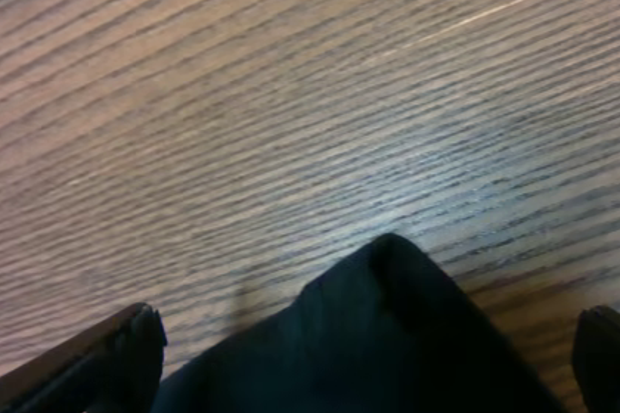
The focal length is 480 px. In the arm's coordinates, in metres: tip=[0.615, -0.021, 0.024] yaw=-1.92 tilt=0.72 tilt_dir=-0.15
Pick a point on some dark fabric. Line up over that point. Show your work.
Dark fabric: pixel (383, 350)
Where the gripper would land: (384, 323)
Error right in the image ~ 0.000 m
Error up in the image ~ -0.005 m
Image right, in the arm's axes = (cos(yaw), sin(yaw)) = (cos(-1.92), sin(-1.92)) = (-0.342, -0.940)
Image up, in the arm's axes = (-sin(yaw), cos(yaw)) = (0.940, -0.342)
Move = error right * image right + error up * image up = 0.000 * (-0.342, -0.940) + (-0.005) * (0.940, -0.342) = (-0.005, 0.002) m
New position = tip + move = (0.615, -0.021) + (-0.005, 0.002) = (0.610, -0.019) m
Length of the move = sqrt((-0.005)**2 + 0.002**2) = 0.005 m
Lined up before moving (within 0.02 m)? 0.005 < 0.02, so yes
